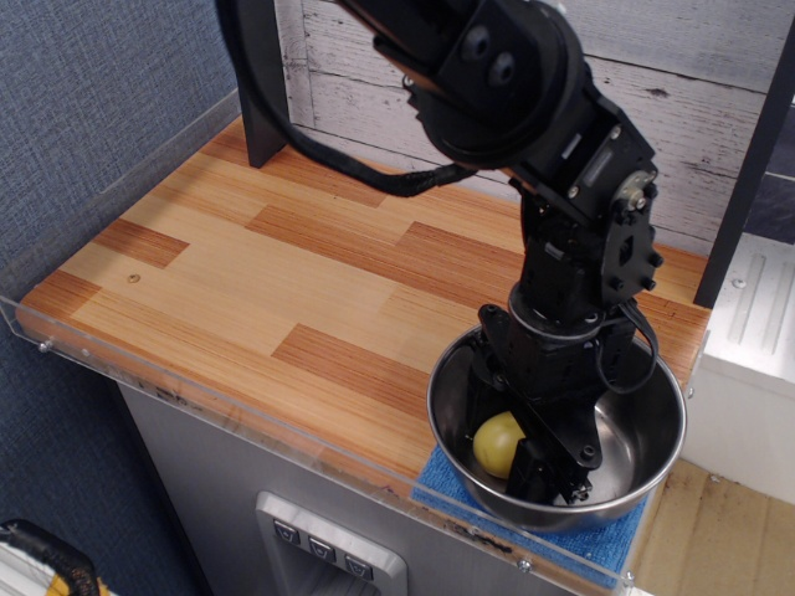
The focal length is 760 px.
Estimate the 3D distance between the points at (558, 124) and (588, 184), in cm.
4.8
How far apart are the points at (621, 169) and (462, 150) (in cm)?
6.5
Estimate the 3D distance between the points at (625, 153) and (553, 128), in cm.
5.8
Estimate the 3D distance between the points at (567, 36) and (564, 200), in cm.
5.5
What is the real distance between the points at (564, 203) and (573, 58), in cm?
5.3
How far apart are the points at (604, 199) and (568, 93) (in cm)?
6.4
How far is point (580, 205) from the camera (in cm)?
24.7
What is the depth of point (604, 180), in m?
0.248
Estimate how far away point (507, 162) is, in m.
0.206
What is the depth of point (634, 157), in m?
0.252
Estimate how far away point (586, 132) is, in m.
0.241
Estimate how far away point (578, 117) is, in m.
0.229
